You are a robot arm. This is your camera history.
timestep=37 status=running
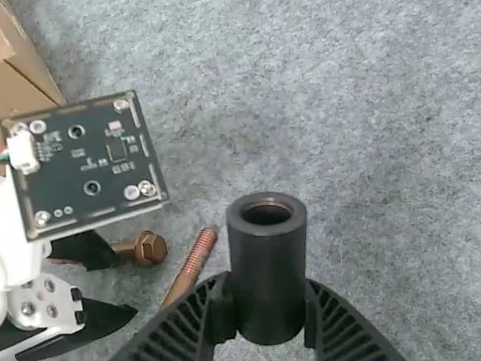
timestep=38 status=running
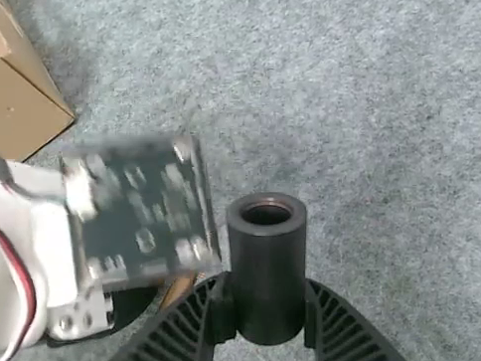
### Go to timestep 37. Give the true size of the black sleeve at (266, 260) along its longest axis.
4.3 cm

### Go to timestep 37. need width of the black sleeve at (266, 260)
2.0 cm

